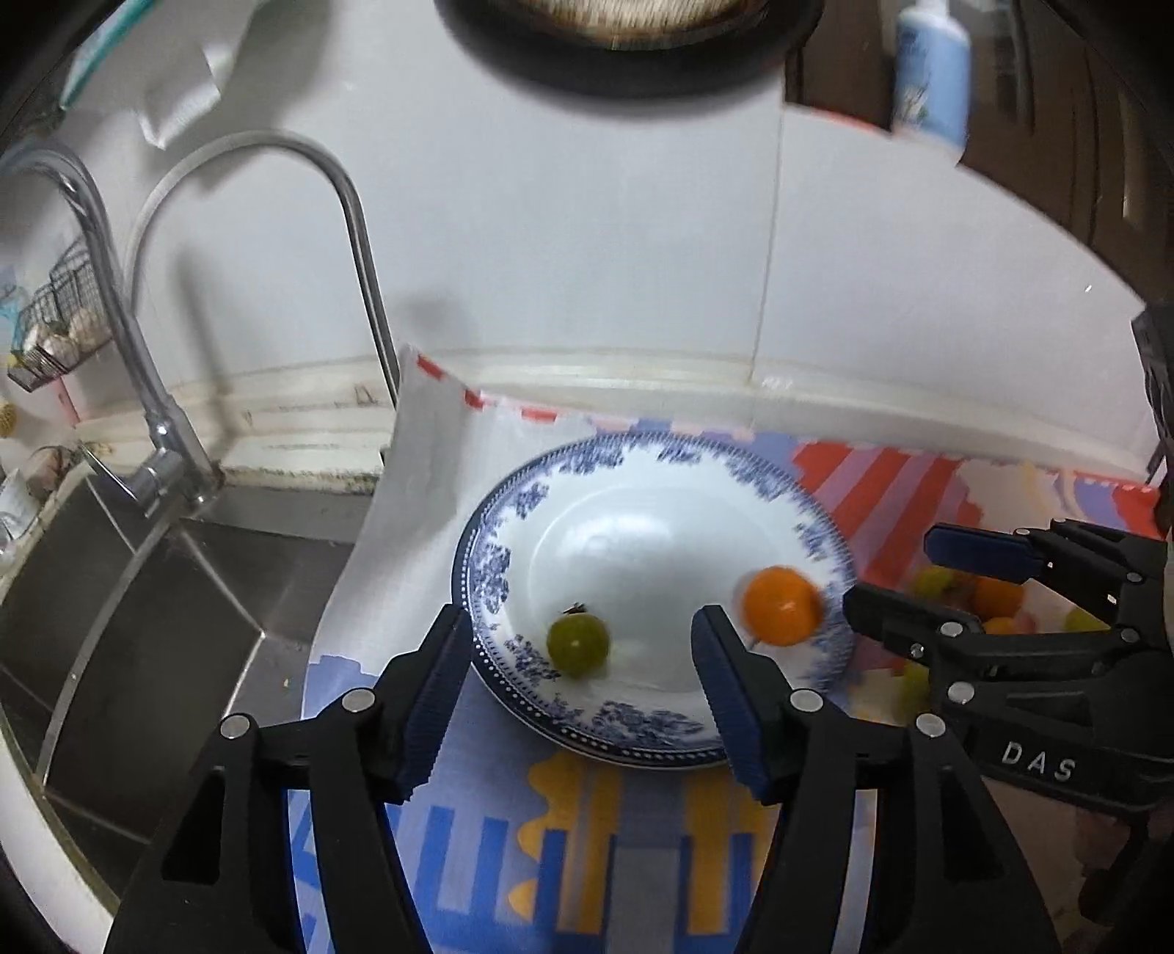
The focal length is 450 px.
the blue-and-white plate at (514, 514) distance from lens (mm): 266
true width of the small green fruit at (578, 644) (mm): 31
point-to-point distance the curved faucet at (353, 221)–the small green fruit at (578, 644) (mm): 228
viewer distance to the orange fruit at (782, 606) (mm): 185
